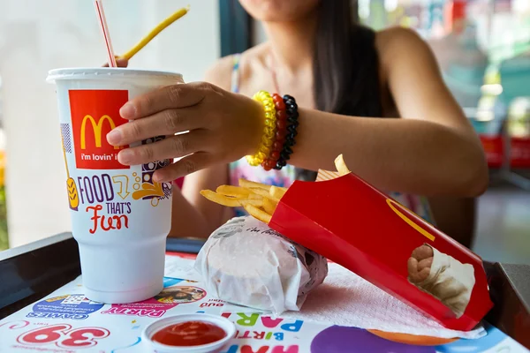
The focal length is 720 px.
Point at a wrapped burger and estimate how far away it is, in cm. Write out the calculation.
Location: (259, 267)
Edges: (200, 251), (319, 283)
Size in the image = sqrt((319 - 200)^2 + (283 - 251)^2) = 123 px
Actual size ≈ 9.0 cm
Distance = focal length * actual size / size in the image = 720 * 9.0 / 123 = 52.7 cm
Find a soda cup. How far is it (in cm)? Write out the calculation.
Location: (112, 186)
Edges: (93, 68), (130, 301)
Size in the image = sqrt((130 - 93)^2 + (301 - 68)^2) = 236 px
Actual size ≈ 17.1 cm
Distance = focal length * actual size / size in the image = 720 * 17.1 / 236 = 52.2 cm
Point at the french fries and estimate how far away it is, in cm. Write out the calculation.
Location: (257, 195)
Edges: (208, 199), (349, 172)
Size in the image = sqrt((349 - 208)^2 + (199 - 172)^2) = 144 px
Actual size ≈ 11.0 cm
Distance = focal length * actual size / size in the image = 720 * 11.0 / 144 = 55.0 cm
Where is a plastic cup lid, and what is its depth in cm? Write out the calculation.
Location: (106, 72)
Edges: (48, 72), (180, 74)
Size in the image = sqrt((180 - 48)^2 + (74 - 72)^2) = 132 px
Actual size ≈ 9.3 cm
Distance = focal length * actual size / size in the image = 720 * 9.3 / 132 = 50.7 cm
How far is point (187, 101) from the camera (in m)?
0.543
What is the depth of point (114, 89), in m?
0.509
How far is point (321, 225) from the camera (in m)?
0.503
